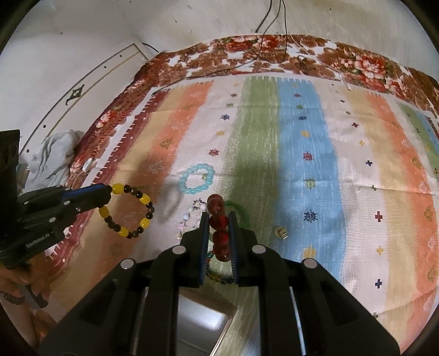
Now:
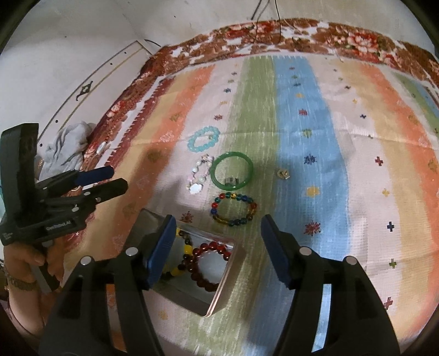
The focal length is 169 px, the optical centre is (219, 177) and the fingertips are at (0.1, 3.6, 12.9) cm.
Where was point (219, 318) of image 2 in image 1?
out of view
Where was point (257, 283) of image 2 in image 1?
[246, 337]
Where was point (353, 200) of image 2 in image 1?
[347, 262]
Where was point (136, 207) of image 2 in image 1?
[122, 248]
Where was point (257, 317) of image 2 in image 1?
out of view
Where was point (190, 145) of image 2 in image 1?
[181, 184]
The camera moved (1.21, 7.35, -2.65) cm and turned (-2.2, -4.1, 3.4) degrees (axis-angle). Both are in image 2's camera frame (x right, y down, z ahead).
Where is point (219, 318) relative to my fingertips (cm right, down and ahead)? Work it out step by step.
Match in image 1: out of view, so can't triangulate
Depth by eye ≈ 16.7 cm
Right of the camera ≈ 0.1 cm
Down from the camera ≈ 18.9 cm
Offset = (right, down, depth) - fingertips = (0.1, 18.9, 16.7) - (0.1, 3.6, 12.9) = (0.0, 15.3, 3.8) cm
Between the fingers? no
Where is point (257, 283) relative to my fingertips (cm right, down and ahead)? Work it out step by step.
Match in image 1: (246, 337)
Lens distortion: too large to triangulate
Depth by eye ≈ 18.1 cm
Right of the camera ≈ 4.8 cm
Down from the camera ≈ 13.6 cm
Offset = (right, down, depth) - fingertips = (4.8, 13.6, 18.1) - (0.1, 3.6, 12.9) = (4.7, 10.0, 5.2) cm
Between the fingers? no
